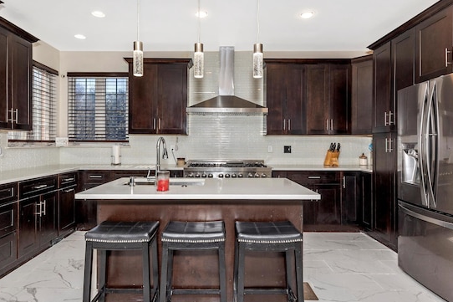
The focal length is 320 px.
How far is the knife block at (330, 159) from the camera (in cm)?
491.8
